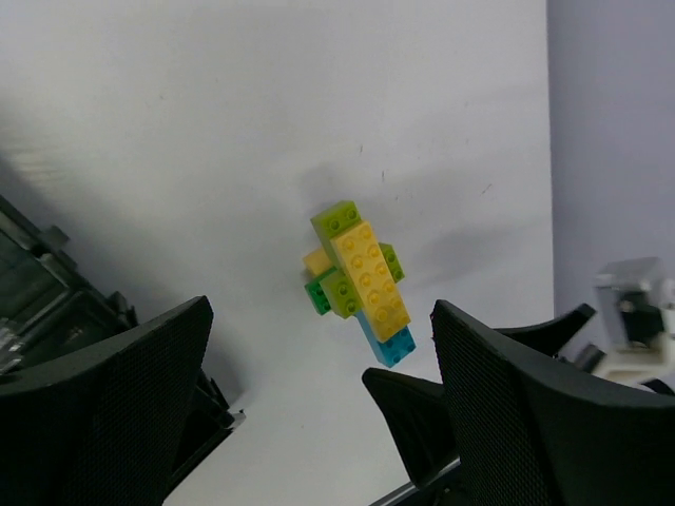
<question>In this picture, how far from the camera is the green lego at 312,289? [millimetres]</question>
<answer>About 367 mm from the camera.</answer>
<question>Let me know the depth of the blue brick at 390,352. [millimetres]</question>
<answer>338 mm, roughly.</answer>
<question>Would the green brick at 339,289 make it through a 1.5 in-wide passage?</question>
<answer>yes</answer>
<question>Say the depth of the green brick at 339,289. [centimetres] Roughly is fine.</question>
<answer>Depth: 31 cm.</answer>
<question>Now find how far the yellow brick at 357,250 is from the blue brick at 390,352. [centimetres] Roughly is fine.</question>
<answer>The distance is about 9 cm.</answer>
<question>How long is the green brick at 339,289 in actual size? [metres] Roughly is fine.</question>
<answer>0.04 m, roughly.</answer>
